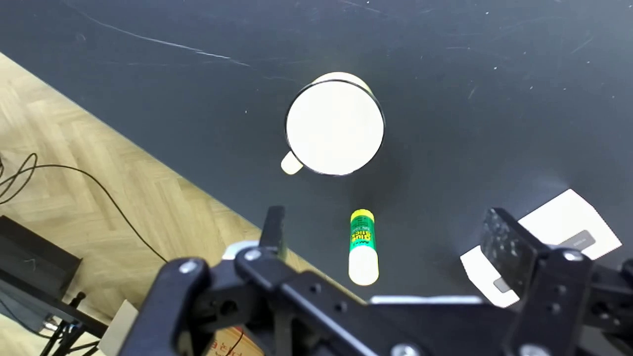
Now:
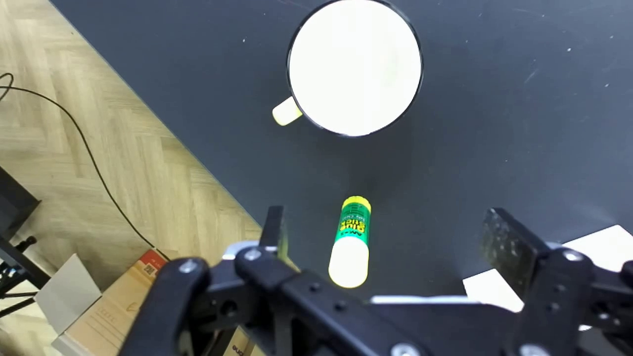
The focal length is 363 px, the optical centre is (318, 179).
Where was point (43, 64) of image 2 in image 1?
[59, 137]
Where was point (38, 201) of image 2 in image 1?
[80, 260]
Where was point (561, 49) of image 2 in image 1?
[489, 69]
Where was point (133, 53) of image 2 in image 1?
[162, 138]
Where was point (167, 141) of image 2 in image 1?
[183, 181]
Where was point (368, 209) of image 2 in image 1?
[371, 219]
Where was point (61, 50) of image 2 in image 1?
[72, 121]
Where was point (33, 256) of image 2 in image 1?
[86, 309]
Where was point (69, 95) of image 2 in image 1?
[87, 159]
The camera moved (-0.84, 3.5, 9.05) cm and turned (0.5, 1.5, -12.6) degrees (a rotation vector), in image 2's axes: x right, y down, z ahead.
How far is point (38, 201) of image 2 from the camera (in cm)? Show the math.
In image 1: (80, 260)
Lens distortion: small
Corrected for the turn = (80, 260) rotated by (-0.5, -1.5, 12.6) degrees = (53, 209)
Disparity in x = 53 − 38 = 15 px
Pixels from centre = 53 − 318 = -265 px
Depth = (focal length × move right − pixels from centre × move ahead) / disparity = (363 × (-0.84) − (-265) × 9.05) / 15 = (-304.92 − (-2398.25)) / 15 = 2093.33 / 15 = 139.6 cm
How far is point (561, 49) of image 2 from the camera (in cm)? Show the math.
In image 1: (489, 69)
Lens distortion: small
Corrected for the turn = (489, 69) rotated by (-0.5, -1.5, 12.6) degrees = (496, 112)
Disparity in x = 496 − 561 = -65 px
Pixels from centre = 496 − 318 = 178 px
Depth = (focal length × move right − pixels from centre × move ahead) / disparity = (363 × (-0.84) − 178 × 9.05) / (-65) = (-304.92 − 1610.9) / (-65) = -1915.82 / (-65) = 29.5 cm
